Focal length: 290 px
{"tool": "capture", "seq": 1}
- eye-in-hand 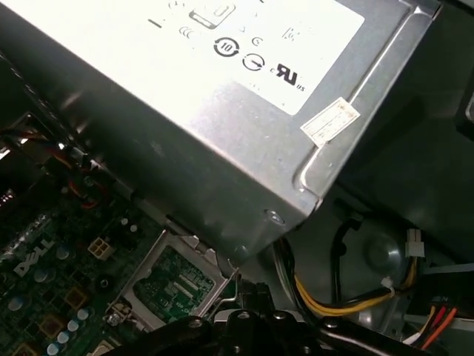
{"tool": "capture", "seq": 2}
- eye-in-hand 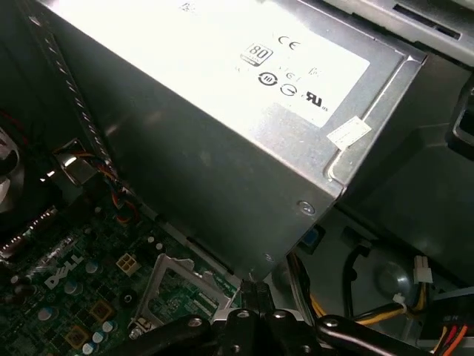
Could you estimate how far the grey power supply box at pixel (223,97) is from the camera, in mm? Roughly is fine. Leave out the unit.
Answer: 95
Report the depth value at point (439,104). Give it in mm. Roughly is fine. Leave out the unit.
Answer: 140
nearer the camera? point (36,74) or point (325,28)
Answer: point (325,28)
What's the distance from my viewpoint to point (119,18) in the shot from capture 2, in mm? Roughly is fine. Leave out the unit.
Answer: 109
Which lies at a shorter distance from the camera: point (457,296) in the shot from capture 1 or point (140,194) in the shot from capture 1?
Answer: point (457,296) in the shot from capture 1
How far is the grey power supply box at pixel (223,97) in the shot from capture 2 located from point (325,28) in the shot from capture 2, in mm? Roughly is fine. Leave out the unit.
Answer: 59
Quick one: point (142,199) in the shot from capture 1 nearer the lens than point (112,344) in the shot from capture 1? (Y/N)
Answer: N
